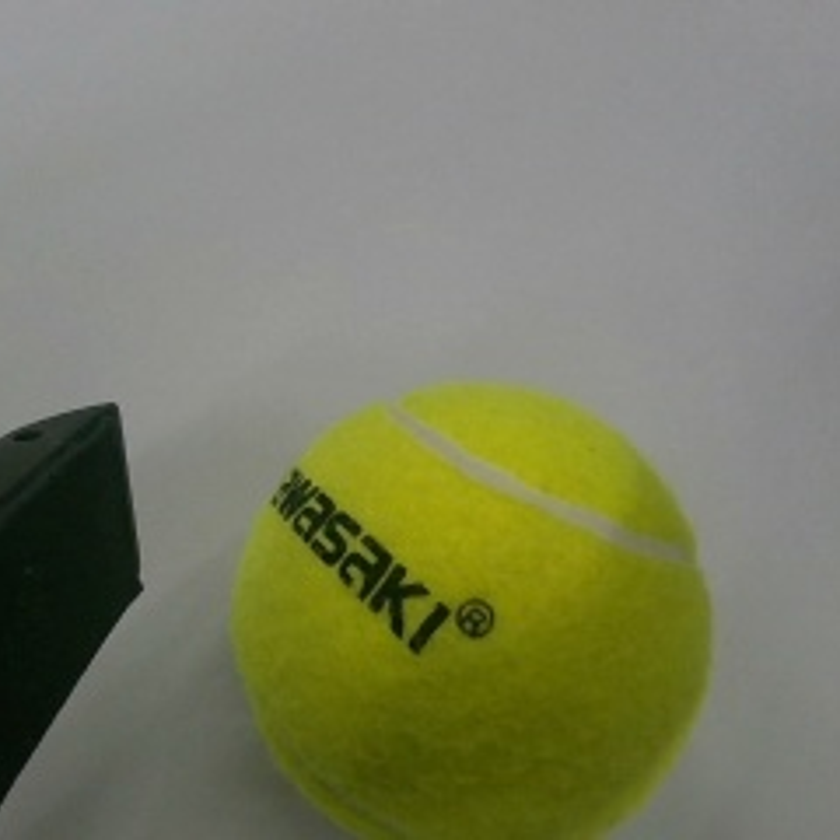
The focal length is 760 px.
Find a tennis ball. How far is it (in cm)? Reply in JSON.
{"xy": [470, 603], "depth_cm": 8.0}
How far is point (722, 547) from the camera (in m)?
0.169
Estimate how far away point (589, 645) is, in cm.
8.2
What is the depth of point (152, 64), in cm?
18.4
